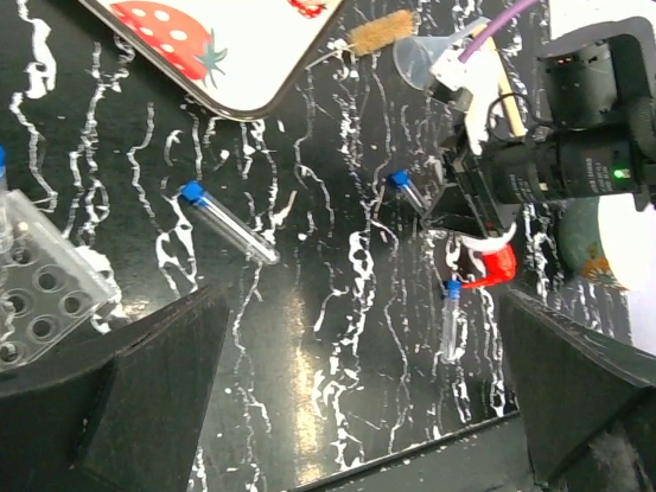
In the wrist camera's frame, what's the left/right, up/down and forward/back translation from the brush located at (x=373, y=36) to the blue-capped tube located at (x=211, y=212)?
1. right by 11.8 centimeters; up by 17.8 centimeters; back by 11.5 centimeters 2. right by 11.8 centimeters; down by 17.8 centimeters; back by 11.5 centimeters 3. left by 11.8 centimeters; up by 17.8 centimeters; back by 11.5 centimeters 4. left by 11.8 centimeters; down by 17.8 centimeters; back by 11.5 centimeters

4

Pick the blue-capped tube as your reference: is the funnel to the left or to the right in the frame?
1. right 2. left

1

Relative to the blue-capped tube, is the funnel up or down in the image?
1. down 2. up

2

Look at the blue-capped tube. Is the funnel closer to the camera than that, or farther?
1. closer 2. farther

2

